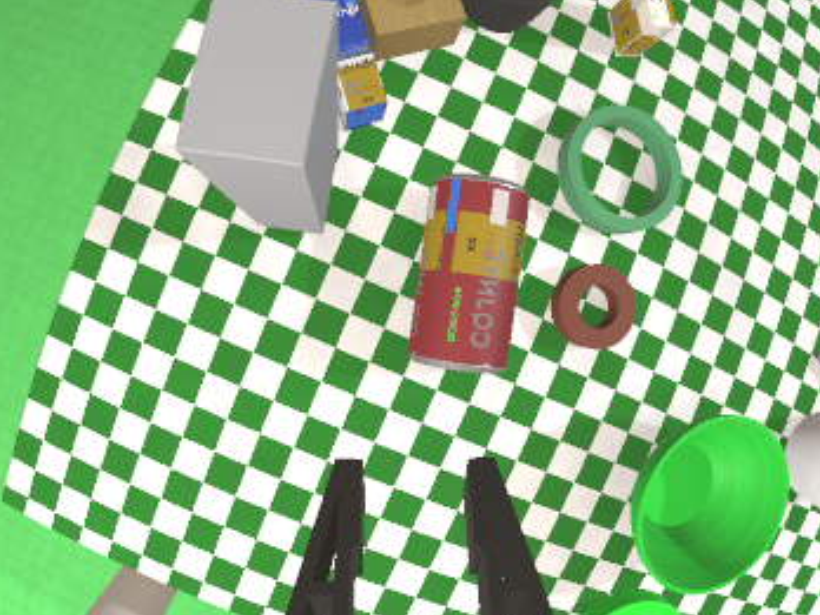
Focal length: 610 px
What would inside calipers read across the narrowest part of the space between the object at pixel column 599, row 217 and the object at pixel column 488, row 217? Around 4.0 cm.
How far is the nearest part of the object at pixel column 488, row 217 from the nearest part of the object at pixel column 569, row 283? Around 3.9 cm.
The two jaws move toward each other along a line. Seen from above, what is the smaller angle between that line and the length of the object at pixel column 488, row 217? Around 82°.
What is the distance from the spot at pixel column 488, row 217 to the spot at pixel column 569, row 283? Around 9.3 cm.
